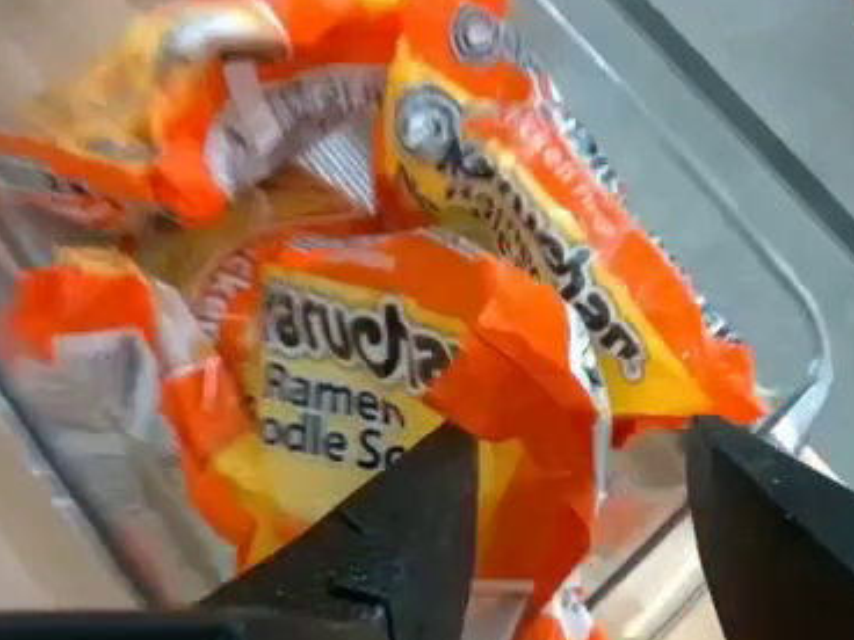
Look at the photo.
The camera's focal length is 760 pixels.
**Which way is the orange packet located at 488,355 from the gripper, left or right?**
Left

